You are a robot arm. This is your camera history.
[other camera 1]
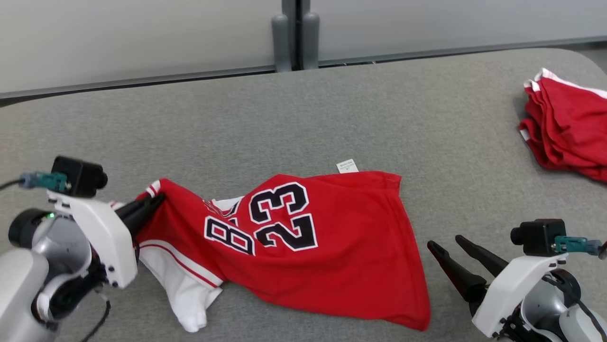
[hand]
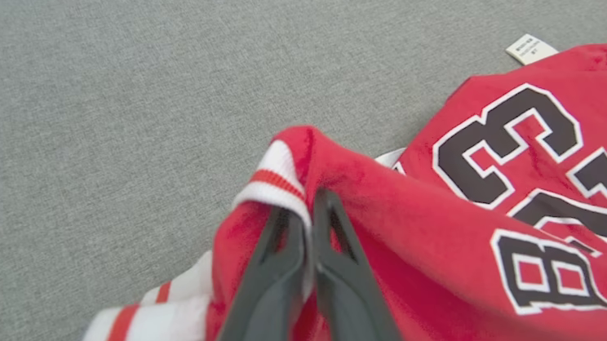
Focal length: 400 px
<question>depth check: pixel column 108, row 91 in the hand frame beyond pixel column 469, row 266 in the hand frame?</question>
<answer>Yes.</answer>
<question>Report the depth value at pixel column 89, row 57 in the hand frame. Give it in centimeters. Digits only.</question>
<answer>24.5</answer>
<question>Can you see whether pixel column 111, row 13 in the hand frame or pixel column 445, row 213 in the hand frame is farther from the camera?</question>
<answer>pixel column 111, row 13 in the hand frame</answer>
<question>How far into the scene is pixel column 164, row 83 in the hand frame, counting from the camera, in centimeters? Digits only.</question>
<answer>24.0</answer>
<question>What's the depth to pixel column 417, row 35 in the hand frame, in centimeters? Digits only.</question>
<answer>27.6</answer>
